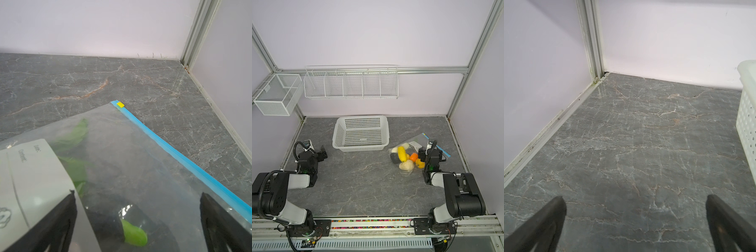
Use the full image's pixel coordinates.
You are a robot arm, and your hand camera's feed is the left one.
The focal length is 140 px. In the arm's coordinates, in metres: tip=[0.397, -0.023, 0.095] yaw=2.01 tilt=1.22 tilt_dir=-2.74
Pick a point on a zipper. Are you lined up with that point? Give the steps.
Zipper: at (185, 161)
Spot straight below the gripper: (128, 224)
Gap right in the image ≈ 0.083 m
Gap up in the image ≈ 0.076 m
Image right, in the arm's axes = (cos(yaw), sin(yaw)) = (cos(2.01), sin(2.01)) = (-0.425, 0.905)
Image up, in the arm's axes = (-sin(yaw), cos(yaw)) = (-0.905, -0.425)
Move = gap right × image right + gap up × image up = 0.083 × (-0.425, 0.905) + 0.076 × (-0.905, -0.425) = (-0.104, 0.043) m
Target = tip + move = (0.397, -0.023) + (-0.104, 0.043) = (0.293, 0.020) m
Distance to move = √((-0.104)² + 0.043²) = 0.113 m
Lined up (within 0.02 m)? 0.113 ≥ 0.02, so no
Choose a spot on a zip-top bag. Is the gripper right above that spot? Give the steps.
Zip-top bag: at (130, 148)
Spot straight below the gripper: (128, 224)
Gap right in the image ≈ 0.000 m
Gap up in the image ≈ 0.090 m
Image right, in the arm's axes = (cos(yaw), sin(yaw)) = (cos(2.01), sin(2.01)) = (-0.425, 0.905)
Image up, in the arm's axes = (-sin(yaw), cos(yaw)) = (-0.905, -0.425)
Move = gap right × image right + gap up × image up = 0.000 × (-0.425, 0.905) + 0.090 × (-0.905, -0.425) = (-0.081, -0.038) m
Target = tip + move = (0.397, -0.023) + (-0.081, -0.038) = (0.316, -0.061) m
Distance to move = √((-0.081)² + (-0.038)²) = 0.089 m
Lined up (within 0.02 m)? 0.089 ≥ 0.02, so no
